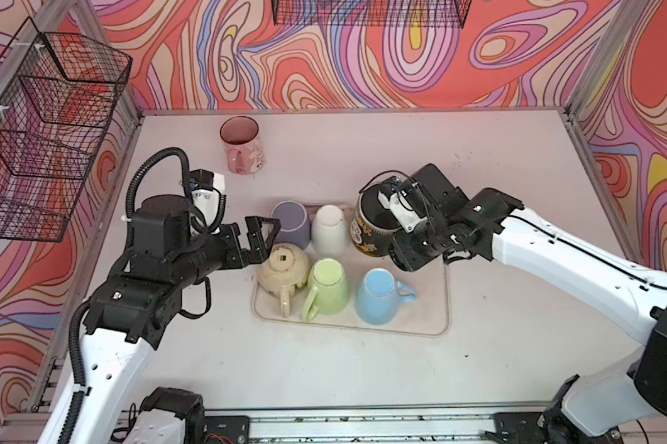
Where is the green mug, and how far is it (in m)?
(328, 291), 0.825 m
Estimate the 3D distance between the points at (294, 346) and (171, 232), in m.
0.41
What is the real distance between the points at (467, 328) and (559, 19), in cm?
72.4
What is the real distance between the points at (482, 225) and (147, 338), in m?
0.40
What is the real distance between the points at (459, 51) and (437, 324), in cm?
64.4
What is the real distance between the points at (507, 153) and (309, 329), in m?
0.64
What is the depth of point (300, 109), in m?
1.27
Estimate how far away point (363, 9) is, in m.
1.05
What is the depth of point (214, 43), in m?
1.11
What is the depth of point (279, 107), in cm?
126.3
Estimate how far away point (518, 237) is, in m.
0.54
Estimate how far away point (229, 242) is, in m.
0.64
